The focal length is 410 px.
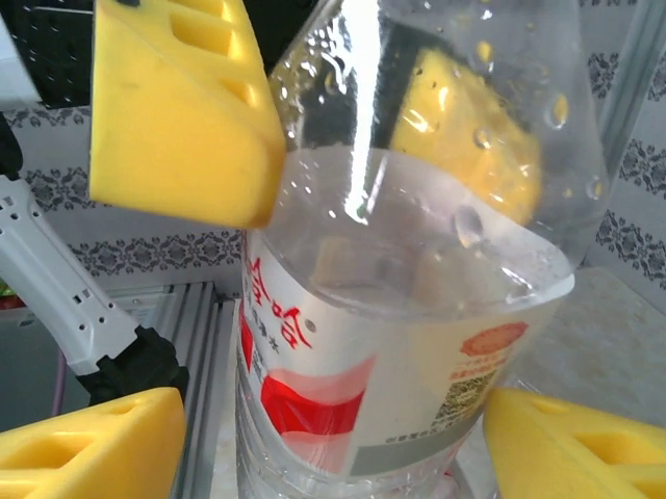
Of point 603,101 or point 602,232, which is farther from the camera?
point 602,232

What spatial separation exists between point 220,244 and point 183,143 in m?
0.690

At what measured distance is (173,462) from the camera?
8.9 centimetres

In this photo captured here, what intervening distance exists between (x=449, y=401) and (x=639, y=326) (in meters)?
0.734

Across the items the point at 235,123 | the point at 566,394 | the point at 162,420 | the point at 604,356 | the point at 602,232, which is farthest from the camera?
the point at 602,232

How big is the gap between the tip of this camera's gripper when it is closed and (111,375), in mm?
378

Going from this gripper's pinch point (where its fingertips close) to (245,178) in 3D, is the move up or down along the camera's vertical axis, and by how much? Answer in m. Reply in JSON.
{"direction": "up", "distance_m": 0.047}

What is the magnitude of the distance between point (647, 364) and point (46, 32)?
2.450 feet

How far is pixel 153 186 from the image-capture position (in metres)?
0.068

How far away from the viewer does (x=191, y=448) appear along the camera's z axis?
0.474 metres

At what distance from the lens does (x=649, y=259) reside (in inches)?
26.92

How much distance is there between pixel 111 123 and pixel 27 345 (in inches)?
28.43

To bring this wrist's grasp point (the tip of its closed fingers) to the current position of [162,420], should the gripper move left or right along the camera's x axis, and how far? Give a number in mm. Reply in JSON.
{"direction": "left", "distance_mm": 36}

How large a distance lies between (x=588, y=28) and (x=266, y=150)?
0.766 m

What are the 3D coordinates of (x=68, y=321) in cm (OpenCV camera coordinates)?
(-24.8, 6.4, 38.0)

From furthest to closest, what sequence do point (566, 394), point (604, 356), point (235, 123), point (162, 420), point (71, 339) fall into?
point (604, 356) > point (566, 394) > point (71, 339) > point (162, 420) > point (235, 123)

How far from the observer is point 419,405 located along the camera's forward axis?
0.078 metres

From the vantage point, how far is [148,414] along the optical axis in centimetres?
7.7

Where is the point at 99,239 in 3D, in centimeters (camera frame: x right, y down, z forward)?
(-39.5, -2.4, 68.7)

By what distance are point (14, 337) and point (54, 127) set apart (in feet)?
1.094

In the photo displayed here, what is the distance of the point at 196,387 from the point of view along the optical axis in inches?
21.78

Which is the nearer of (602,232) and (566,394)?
(566,394)

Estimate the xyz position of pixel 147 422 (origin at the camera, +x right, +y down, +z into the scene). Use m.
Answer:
(-0.035, 0.032, 0.077)

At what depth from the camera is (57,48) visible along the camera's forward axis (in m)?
0.199

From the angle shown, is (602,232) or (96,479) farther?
(602,232)

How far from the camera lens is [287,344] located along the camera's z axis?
3.05 inches

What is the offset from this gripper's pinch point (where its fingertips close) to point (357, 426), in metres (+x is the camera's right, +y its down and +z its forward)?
(0.004, -0.001, -0.012)
